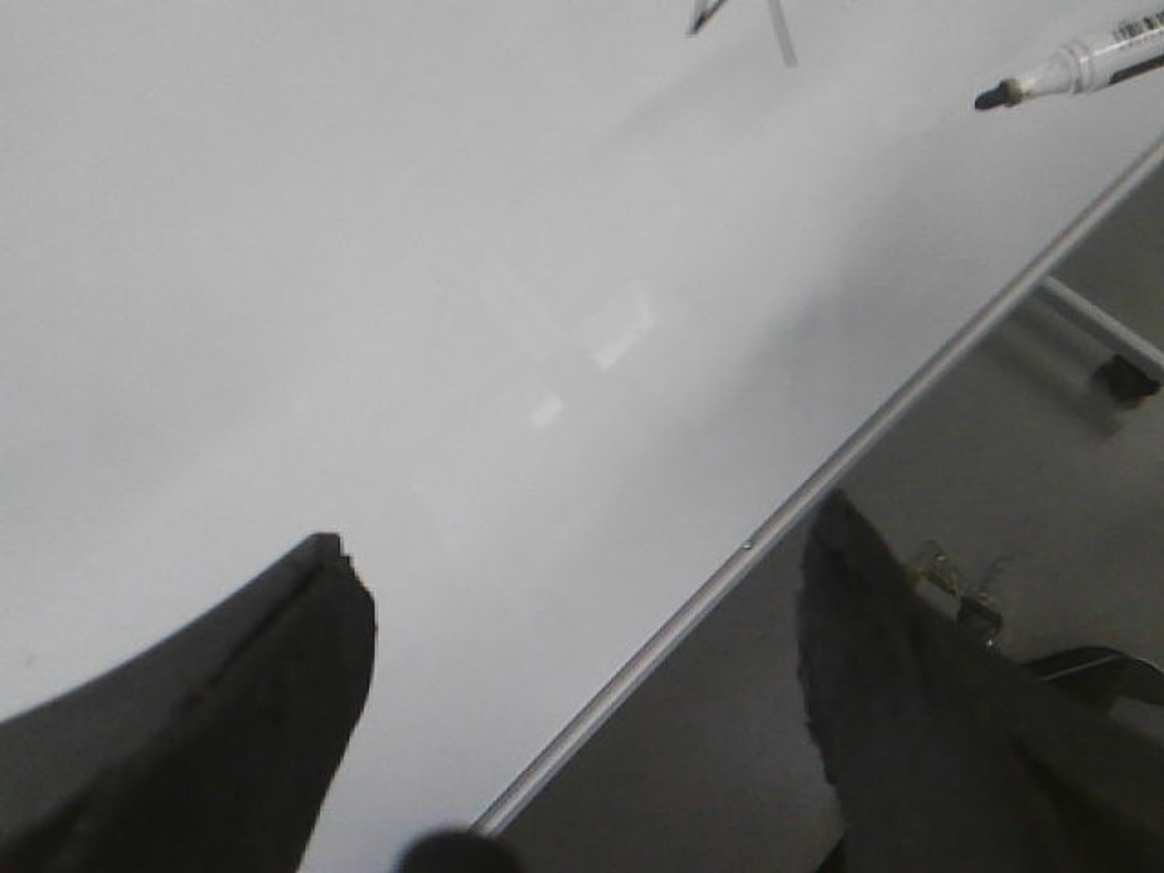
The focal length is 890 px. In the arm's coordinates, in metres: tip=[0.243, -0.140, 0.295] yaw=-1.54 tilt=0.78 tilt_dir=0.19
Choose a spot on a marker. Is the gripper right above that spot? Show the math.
Marker: pixel (1101, 59)
Where the gripper would land: (680, 779)
Offset right in the picture ≈ 0.120 m
Offset up in the picture ≈ 0.155 m
Picture right, in the arm's axes = (cos(yaw), sin(yaw)) = (cos(-1.54), sin(-1.54)) = (0.031, -1.000)
Picture up, in the arm's axes = (-sin(yaw), cos(yaw)) = (1.000, 0.031)
Move = offset right * picture right + offset up * picture up = 0.120 * (0.031, -1.000) + 0.155 * (1.000, 0.031) = (0.159, -0.115) m
Goal = tip + move = (0.243, -0.140) + (0.159, -0.115) = (0.402, -0.255) m
Distance to move = sqrt(0.159^2 + (-0.115)^2) = 0.196 m
Lined up (within 0.02 m)? 0.196 >= 0.02, so no
